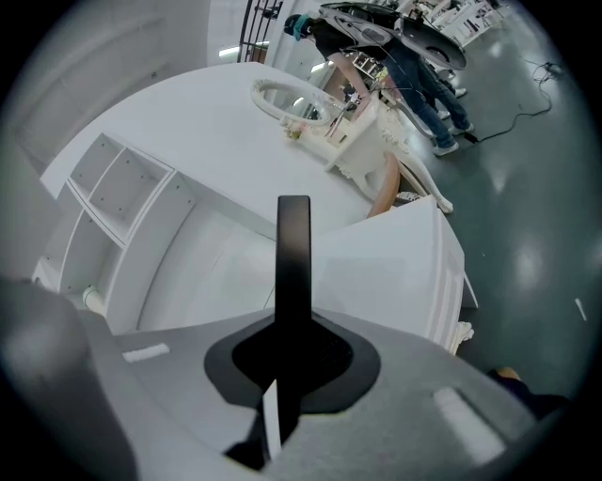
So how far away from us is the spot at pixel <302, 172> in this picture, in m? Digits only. 0.790
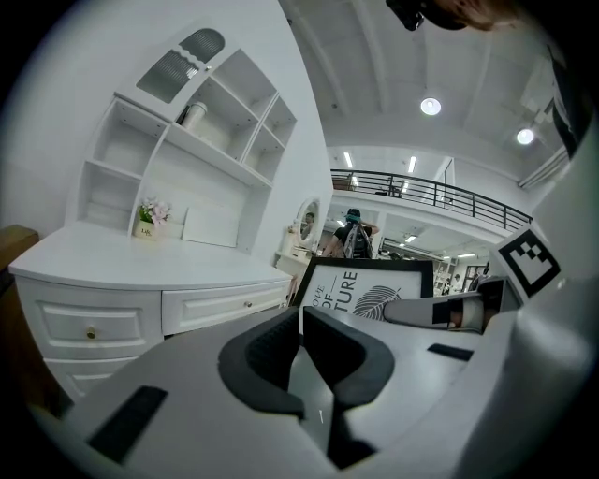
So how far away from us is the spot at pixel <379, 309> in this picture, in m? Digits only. 0.152
